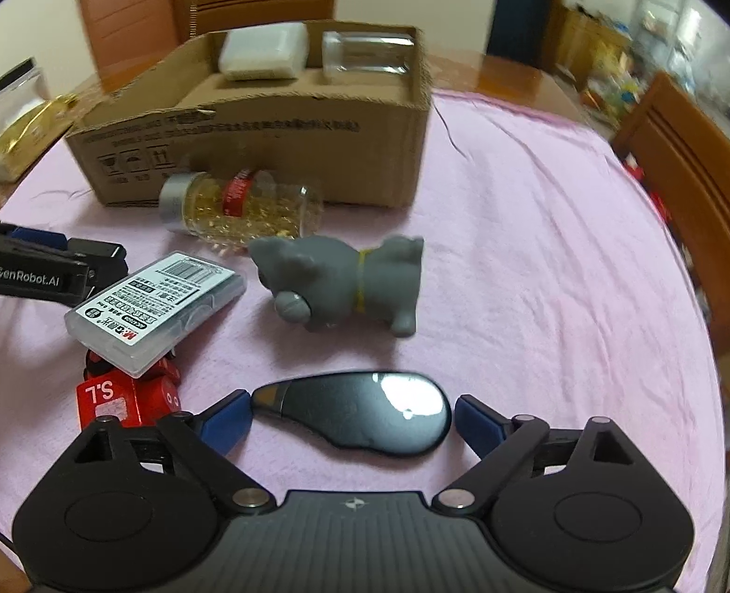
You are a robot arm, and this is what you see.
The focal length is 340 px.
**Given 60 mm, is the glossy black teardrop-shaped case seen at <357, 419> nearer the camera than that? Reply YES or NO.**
NO

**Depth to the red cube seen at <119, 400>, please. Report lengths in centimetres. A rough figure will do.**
12 cm

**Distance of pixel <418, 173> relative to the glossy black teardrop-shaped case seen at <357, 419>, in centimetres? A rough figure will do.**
14 cm

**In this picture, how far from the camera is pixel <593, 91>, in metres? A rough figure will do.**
2.37 m

